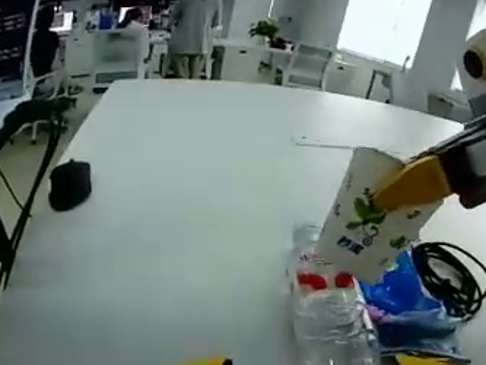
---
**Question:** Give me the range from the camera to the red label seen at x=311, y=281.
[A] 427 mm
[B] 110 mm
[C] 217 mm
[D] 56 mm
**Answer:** C

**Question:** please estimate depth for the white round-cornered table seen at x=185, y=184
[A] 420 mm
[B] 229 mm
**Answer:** A

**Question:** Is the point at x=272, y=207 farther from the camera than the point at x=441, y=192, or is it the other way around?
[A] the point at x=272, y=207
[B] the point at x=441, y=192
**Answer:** A

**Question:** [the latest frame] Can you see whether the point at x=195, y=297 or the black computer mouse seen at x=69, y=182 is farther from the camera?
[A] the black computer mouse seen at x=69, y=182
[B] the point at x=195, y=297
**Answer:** A

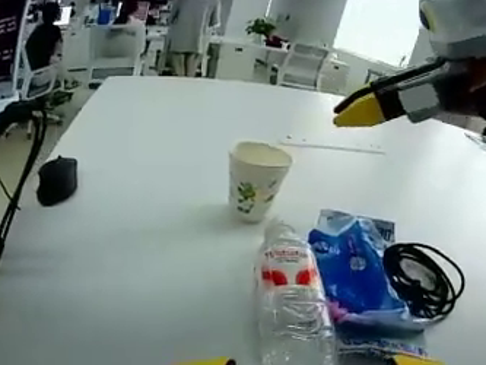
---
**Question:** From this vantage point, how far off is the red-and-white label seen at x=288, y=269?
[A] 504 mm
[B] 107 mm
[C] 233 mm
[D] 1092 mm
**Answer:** C

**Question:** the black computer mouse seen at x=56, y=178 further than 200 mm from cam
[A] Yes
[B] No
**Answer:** A

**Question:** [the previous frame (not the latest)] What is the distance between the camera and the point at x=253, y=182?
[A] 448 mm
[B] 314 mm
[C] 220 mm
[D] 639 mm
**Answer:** A

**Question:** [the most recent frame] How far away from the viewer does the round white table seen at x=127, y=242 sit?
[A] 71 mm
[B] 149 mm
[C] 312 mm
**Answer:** C

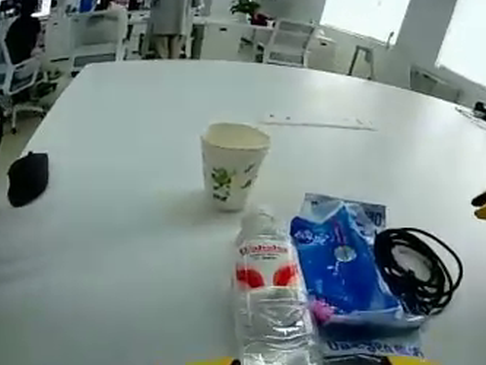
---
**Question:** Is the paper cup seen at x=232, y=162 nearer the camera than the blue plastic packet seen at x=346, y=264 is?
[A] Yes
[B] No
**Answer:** B

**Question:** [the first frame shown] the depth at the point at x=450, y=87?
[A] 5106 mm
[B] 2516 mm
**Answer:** B

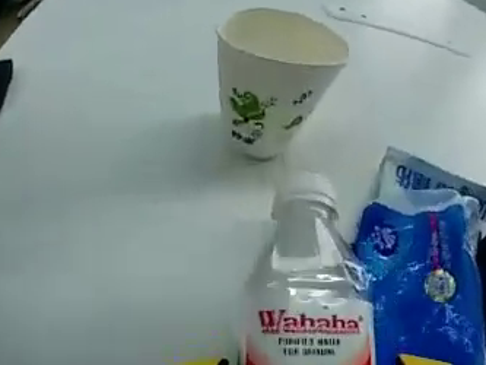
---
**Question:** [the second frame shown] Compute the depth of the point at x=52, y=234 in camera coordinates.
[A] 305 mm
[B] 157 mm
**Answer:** A

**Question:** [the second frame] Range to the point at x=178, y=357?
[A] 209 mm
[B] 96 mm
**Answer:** A

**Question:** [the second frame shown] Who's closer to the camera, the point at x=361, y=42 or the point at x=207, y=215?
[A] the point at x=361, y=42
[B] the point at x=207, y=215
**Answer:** B

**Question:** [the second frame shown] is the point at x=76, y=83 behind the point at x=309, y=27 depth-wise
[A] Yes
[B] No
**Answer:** B

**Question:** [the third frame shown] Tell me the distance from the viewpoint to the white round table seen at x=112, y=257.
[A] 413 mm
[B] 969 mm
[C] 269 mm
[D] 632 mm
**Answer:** C

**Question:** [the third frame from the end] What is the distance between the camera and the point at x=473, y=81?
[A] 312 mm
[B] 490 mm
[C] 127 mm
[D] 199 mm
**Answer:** D

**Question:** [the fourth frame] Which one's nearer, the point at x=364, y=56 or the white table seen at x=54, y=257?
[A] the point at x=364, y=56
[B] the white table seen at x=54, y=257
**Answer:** B

